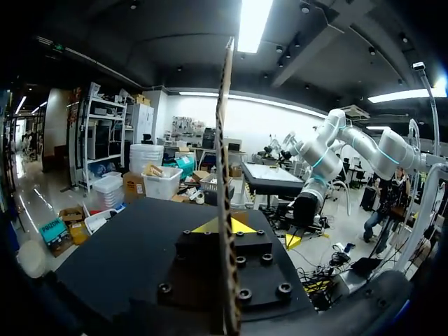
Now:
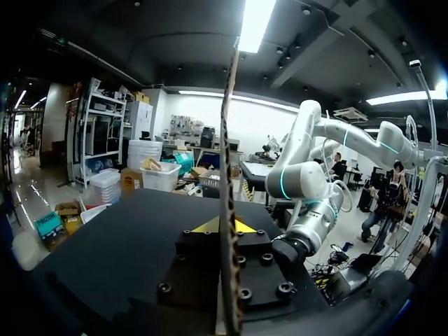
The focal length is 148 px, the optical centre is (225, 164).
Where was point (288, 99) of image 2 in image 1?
[289, 98]
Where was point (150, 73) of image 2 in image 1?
[150, 75]
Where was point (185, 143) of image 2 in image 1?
[187, 144]
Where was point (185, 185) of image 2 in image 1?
[186, 189]
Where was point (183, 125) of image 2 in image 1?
[184, 126]
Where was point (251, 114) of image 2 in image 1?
[253, 114]
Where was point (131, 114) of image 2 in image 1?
[132, 117]
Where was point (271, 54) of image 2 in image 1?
[270, 53]
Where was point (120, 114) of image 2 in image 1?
[121, 117]
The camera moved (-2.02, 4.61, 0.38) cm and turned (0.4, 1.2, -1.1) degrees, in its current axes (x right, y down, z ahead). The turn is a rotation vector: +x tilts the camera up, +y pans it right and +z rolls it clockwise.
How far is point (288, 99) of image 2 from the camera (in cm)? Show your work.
In image 1: (289, 98)
Lens distortion: too large to triangulate
Depth by eye ≈ 432.7 cm
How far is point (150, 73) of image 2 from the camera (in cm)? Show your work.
In image 1: (150, 75)
Lens distortion: too large to triangulate
Depth by eye ≈ 369.0 cm
